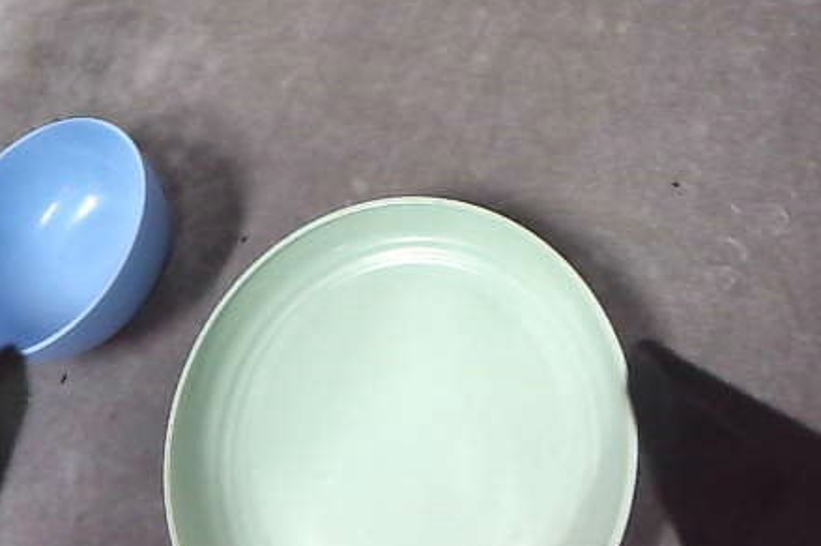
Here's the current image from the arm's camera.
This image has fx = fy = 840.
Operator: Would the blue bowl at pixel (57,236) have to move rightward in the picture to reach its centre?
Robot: yes
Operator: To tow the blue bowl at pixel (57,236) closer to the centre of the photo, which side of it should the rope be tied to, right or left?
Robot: right
